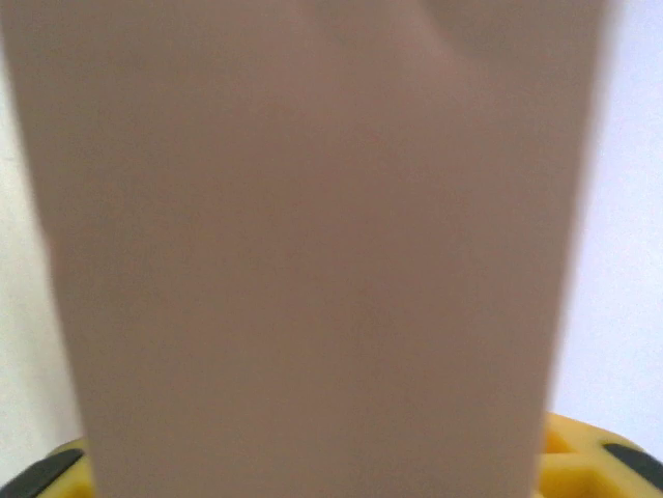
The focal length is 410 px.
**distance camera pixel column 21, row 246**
8.6 cm

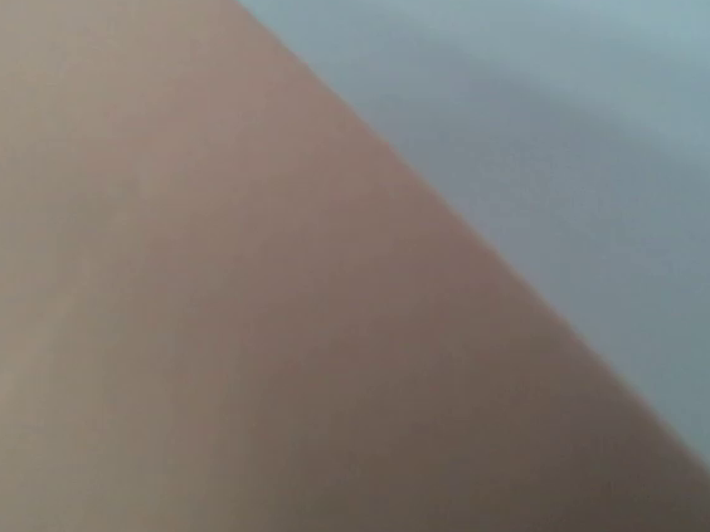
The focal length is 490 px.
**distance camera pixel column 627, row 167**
21.8 cm

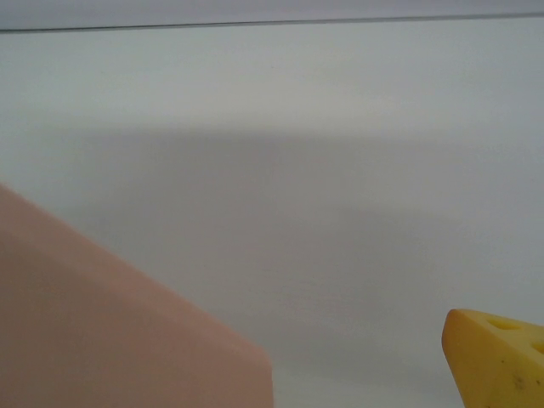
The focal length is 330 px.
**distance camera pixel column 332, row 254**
22.8 cm

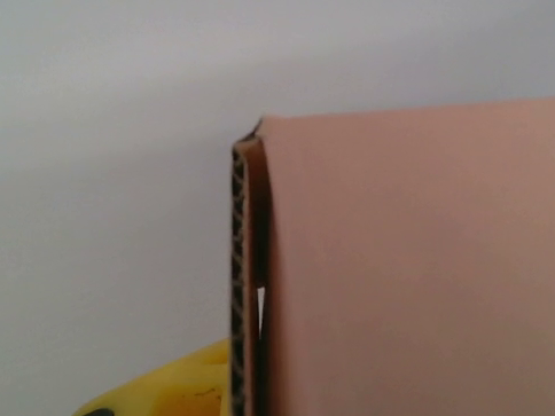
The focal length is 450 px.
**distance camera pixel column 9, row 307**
21.5 cm

